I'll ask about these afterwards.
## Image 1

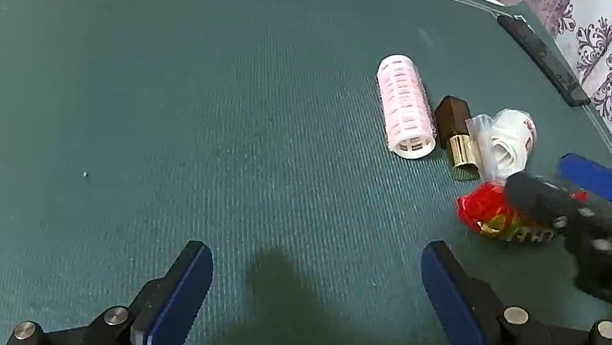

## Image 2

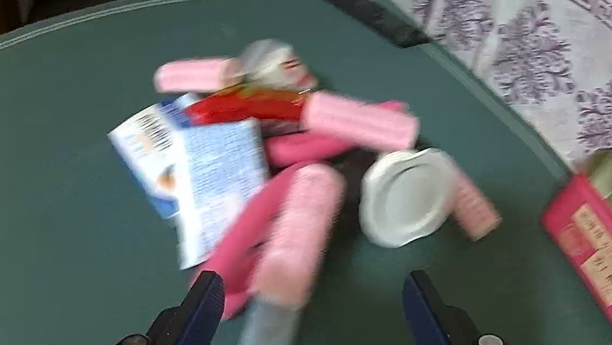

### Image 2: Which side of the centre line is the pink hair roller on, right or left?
left

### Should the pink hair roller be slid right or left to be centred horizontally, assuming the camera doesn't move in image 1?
left

